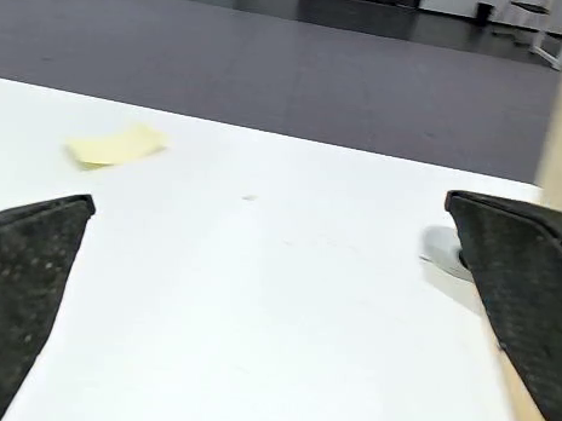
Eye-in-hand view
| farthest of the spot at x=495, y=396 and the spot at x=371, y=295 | the spot at x=371, y=295 |
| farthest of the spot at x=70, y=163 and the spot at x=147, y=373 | the spot at x=70, y=163 |
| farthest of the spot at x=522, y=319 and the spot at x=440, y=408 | the spot at x=440, y=408 |
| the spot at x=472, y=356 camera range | 24.4 centimeters |
